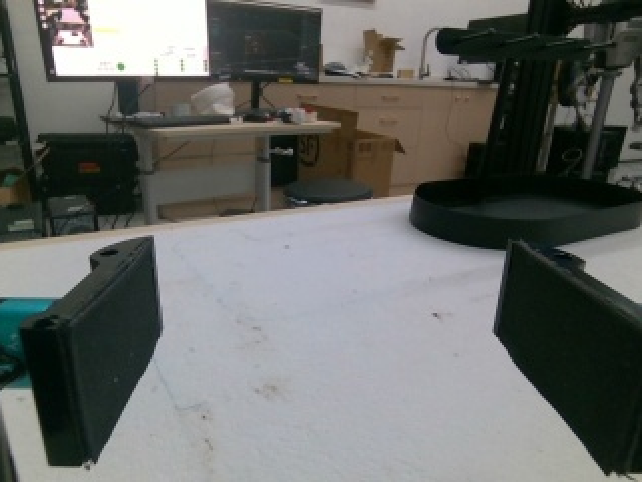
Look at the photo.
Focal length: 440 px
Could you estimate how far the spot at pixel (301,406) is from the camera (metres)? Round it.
0.20 m
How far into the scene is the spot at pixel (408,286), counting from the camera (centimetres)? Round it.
35 cm
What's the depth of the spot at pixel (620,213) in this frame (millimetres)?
484 mm
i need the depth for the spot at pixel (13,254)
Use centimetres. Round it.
37 cm
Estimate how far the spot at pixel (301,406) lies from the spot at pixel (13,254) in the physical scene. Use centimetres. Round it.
32 cm
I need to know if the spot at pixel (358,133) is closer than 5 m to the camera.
yes
